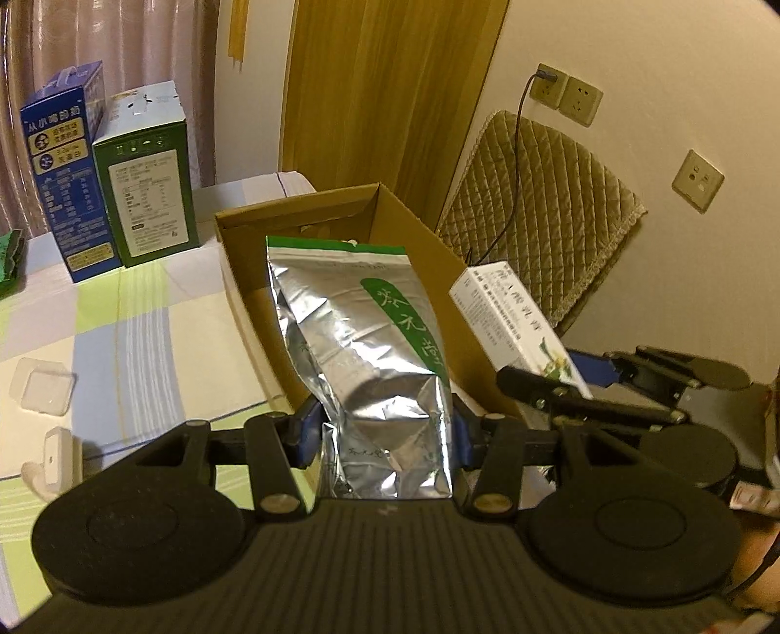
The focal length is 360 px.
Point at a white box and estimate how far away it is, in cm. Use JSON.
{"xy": [494, 302], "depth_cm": 21.1}
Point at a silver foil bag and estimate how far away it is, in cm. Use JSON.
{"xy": [356, 315], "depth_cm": 13.7}
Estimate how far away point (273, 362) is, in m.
0.39
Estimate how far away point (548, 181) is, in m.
0.67
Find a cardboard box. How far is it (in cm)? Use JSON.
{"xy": [142, 157], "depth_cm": 33.8}
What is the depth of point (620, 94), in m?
0.50
